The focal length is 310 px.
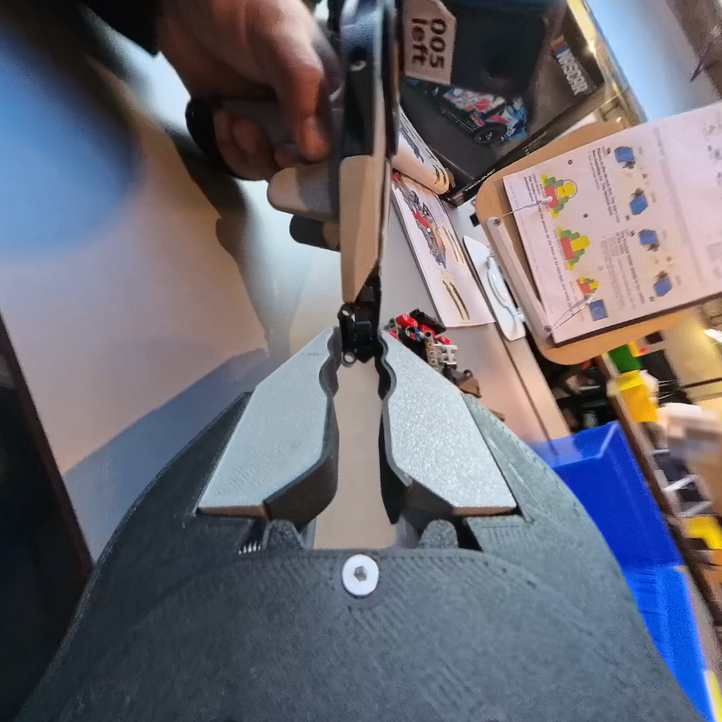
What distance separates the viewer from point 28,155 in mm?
135

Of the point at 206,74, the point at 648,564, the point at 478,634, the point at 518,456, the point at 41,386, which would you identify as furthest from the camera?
the point at 648,564

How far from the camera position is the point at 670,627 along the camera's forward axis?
339 mm

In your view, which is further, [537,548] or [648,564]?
[648,564]

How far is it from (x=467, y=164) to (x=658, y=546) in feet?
2.284

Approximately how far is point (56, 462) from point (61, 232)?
98mm

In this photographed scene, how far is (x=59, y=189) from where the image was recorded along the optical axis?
139 mm

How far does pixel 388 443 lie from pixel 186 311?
13.8 cm

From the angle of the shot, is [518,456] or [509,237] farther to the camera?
[509,237]

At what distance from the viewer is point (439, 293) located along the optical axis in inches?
16.37

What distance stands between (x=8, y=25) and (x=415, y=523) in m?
0.279

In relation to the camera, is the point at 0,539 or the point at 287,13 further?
the point at 287,13

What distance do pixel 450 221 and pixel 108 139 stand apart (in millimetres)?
519

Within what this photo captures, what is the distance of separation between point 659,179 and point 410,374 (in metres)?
0.648

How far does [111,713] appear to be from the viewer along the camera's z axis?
36 mm

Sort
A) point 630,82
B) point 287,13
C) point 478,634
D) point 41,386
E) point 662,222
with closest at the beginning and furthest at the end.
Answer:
point 478,634 < point 41,386 < point 287,13 < point 662,222 < point 630,82

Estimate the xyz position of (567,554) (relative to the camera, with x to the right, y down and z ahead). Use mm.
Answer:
(38, 35, 57)

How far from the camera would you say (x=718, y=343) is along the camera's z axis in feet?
14.216

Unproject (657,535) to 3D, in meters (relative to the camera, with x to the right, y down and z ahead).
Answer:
(0.439, 0.259, 0.459)

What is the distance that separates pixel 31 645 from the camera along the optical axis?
9.2 cm

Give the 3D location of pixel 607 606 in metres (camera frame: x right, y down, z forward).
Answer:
(0.040, 0.040, 0.050)

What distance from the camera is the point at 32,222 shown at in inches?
5.03

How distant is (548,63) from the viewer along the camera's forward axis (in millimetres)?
489
